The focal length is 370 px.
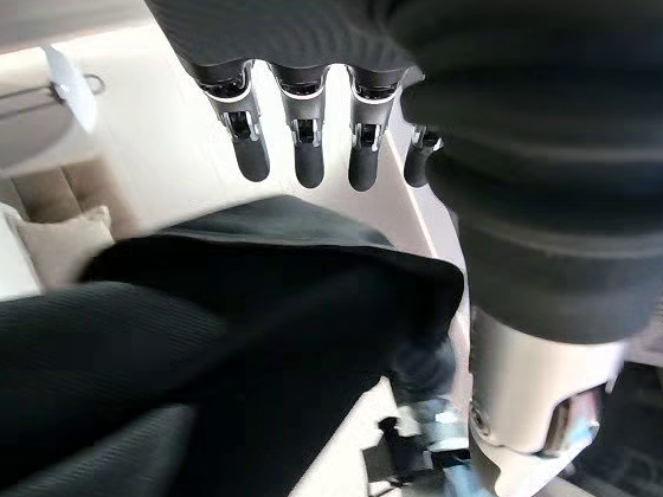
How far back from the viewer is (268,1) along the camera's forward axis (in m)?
0.07

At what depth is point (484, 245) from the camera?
0.234 ft

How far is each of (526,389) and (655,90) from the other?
7.1 cm

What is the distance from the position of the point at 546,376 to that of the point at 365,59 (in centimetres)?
8.3

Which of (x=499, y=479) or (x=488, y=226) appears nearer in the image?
(x=488, y=226)

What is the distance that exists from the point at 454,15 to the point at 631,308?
58 mm

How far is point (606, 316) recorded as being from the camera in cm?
6.8

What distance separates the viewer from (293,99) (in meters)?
0.15

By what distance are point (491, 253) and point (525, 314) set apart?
0.02 meters

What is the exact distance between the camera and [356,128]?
16.4cm

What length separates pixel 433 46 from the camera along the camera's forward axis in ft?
0.19

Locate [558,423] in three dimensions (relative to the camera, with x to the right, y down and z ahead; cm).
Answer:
(5.7, 4.4, 9.2)

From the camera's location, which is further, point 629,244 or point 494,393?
point 494,393

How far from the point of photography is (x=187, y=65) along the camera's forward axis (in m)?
0.10

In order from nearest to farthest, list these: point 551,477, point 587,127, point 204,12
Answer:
point 587,127 < point 204,12 < point 551,477

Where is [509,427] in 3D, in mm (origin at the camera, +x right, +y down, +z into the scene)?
(48, 48, 98)

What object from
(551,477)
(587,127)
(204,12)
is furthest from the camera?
(551,477)

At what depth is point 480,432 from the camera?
11.2 cm

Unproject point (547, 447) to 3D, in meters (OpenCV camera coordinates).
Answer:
(0.059, 0.054, 0.099)

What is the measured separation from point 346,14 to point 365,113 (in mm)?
88

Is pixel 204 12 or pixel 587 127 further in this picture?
pixel 204 12

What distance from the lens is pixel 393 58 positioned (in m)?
0.08
